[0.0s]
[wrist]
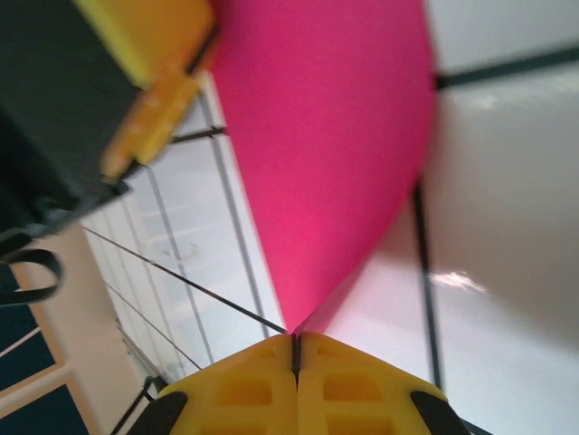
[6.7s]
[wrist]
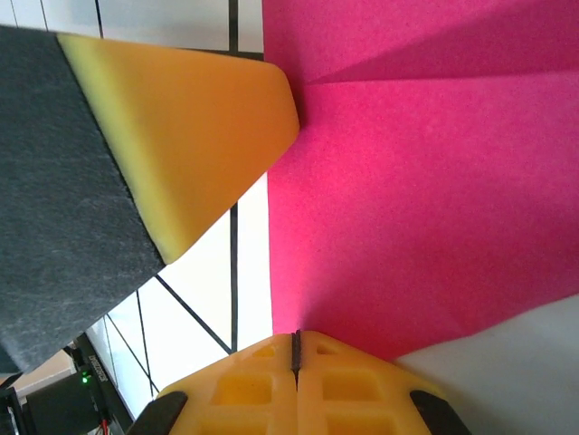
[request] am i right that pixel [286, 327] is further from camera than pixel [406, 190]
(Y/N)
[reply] Y
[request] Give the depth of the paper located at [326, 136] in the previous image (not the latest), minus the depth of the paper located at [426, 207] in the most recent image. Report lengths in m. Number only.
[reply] 0.049
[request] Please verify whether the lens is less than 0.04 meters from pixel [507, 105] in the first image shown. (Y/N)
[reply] N
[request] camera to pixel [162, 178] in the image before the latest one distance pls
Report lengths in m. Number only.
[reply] 0.232
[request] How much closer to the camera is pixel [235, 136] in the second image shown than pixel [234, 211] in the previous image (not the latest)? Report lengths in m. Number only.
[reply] 0.109
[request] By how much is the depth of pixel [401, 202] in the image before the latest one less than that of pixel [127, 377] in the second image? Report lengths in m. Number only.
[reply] 0.201
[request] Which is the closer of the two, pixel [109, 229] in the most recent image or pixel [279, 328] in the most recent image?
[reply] pixel [109, 229] in the most recent image
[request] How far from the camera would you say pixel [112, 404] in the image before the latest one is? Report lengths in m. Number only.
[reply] 0.695
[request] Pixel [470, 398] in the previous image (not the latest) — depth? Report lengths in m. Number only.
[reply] 0.105
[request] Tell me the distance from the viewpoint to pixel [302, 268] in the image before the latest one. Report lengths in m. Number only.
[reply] 0.143
